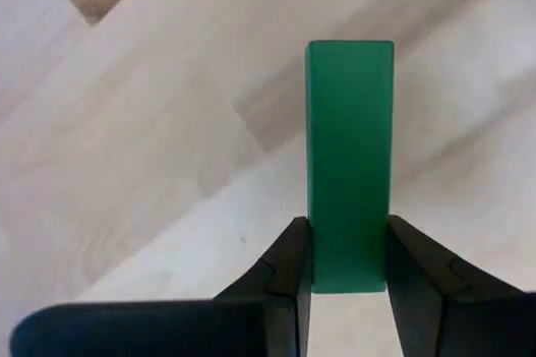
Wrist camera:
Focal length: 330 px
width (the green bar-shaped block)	2.3 centimetres
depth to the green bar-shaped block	8.7 centimetres
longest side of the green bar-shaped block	7.0 centimetres
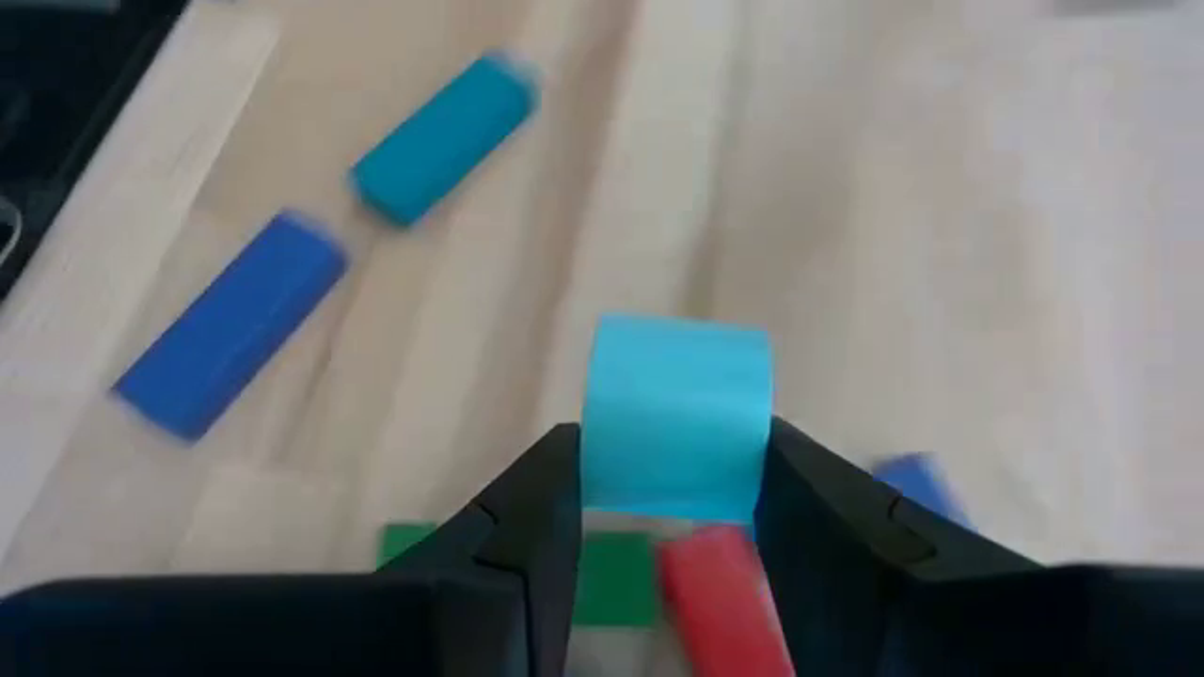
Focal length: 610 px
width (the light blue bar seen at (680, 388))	2.9 centimetres
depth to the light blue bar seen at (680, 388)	9.6 centimetres
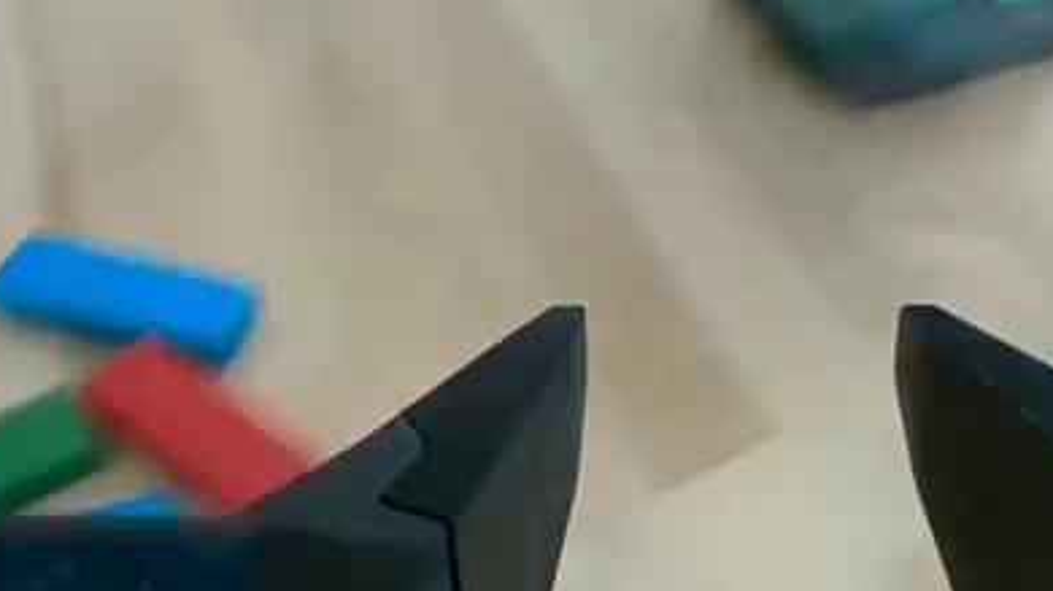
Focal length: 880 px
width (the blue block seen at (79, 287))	3.0 centimetres
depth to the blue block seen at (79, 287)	27.6 centimetres
